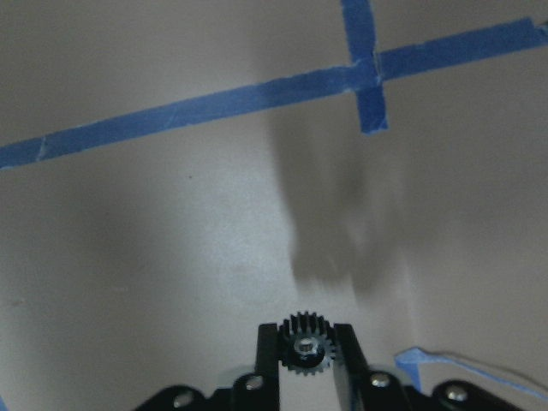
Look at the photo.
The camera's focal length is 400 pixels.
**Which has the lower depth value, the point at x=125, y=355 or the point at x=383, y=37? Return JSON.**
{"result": "point at x=383, y=37"}

